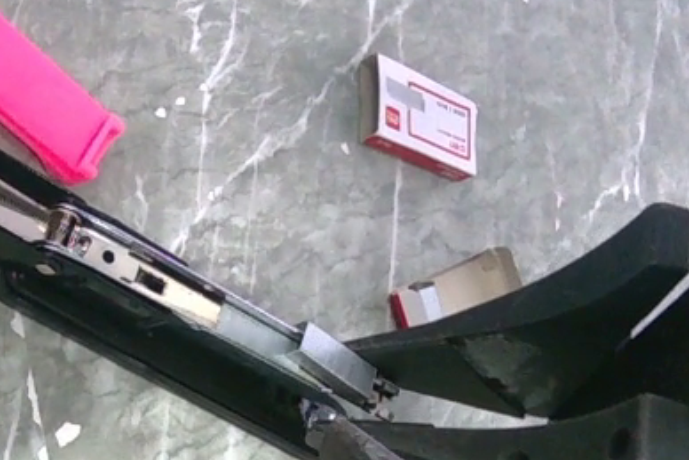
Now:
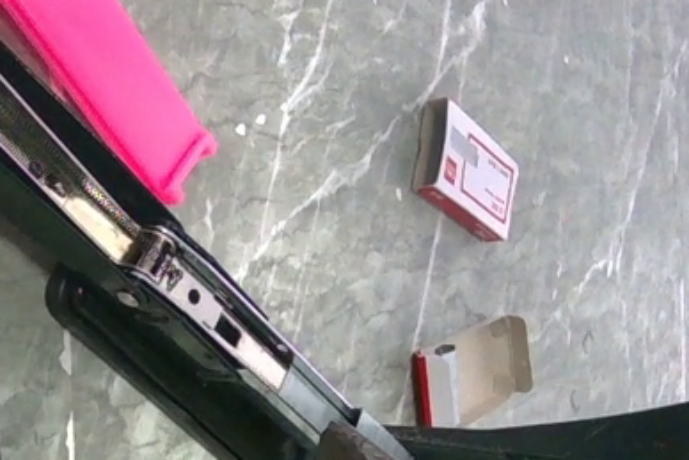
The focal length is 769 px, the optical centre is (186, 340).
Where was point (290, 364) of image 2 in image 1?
[223, 301]
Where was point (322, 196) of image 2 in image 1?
[258, 160]
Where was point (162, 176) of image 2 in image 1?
[75, 162]
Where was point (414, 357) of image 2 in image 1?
[391, 297]
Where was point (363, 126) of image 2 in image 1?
[293, 93]
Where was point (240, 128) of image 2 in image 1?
[160, 112]
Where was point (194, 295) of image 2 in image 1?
[108, 255]
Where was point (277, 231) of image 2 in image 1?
[215, 196]
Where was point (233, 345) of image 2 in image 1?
[158, 292]
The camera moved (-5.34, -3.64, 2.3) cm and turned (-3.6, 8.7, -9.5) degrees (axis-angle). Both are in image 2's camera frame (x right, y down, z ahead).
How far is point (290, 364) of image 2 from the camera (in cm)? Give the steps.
In image 1: (223, 301)
Lens distortion: small
With the camera's turn undone = (223, 301) rotated by (3.6, -8.7, 9.5) degrees = (116, 249)
Shift in x = 116 − 290 = -174 px
Pixels from centre = 116 − 186 = -70 px
Depth = (focal length × move right − pixels from centre × move ahead) / shift = (769 × (-5.34) − (-70) × 2.3) / (-174) = (-4106.46 − (-161)) / (-174) = -3945.46 / (-174) = 22.7 cm
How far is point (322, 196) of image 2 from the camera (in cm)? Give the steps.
In image 1: (258, 160)
Lens distortion: small
With the camera's turn undone = (258, 160) rotated by (3.6, -8.7, 9.5) degrees = (175, 114)
Shift in x = 175 − 322 = -147 px
Pixels from centre = 175 − 186 = -11 px
Depth = (focal length × move right − pixels from centre × move ahead) / shift = (769 × (-5.34) − (-11) × 2.3) / (-147) = (-4106.46 − (-25.3)) / (-147) = -4081.16 / (-147) = 27.8 cm
